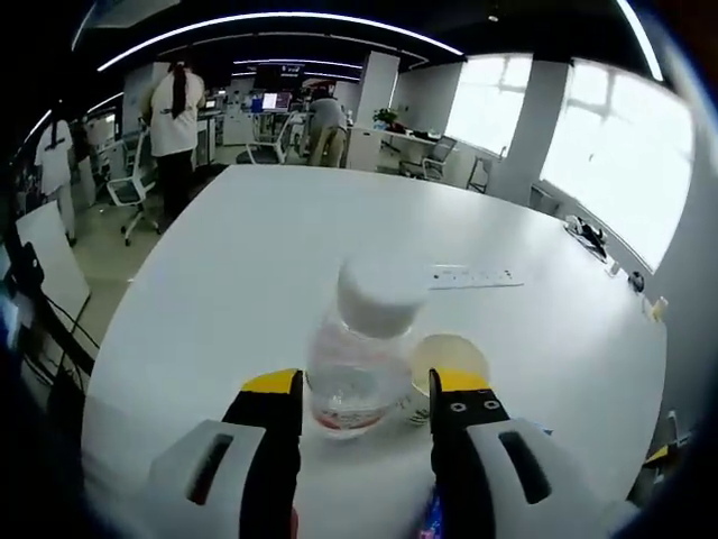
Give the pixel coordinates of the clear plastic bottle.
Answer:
(362, 362)

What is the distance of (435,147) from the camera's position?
2.822 metres

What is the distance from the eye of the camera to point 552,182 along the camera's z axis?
1.947 meters

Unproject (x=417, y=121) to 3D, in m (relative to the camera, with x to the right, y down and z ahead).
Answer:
(1.162, -3.308, 4.565)

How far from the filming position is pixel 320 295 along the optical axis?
12.03 inches

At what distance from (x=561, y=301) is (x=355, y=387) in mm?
560

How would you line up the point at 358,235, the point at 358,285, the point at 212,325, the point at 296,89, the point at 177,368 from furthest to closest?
the point at 296,89
the point at 358,235
the point at 212,325
the point at 177,368
the point at 358,285

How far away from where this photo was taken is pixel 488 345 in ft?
0.938

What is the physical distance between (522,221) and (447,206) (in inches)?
15.50

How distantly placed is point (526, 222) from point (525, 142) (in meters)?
2.357

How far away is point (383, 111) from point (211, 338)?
3633 millimetres

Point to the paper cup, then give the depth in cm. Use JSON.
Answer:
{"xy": [450, 352], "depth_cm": 18.1}

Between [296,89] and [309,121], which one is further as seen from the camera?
[296,89]

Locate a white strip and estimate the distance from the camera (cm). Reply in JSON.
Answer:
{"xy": [476, 277], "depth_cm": 40.8}

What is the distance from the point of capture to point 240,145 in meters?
3.536

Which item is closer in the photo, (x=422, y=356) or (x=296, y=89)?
(x=422, y=356)

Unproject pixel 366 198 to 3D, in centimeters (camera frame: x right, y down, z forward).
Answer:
(-0.1, -18.1, 60.1)

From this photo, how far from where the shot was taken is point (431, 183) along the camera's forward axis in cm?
87.4

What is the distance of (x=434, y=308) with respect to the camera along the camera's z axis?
12.90 inches

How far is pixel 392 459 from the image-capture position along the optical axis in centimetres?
15.9
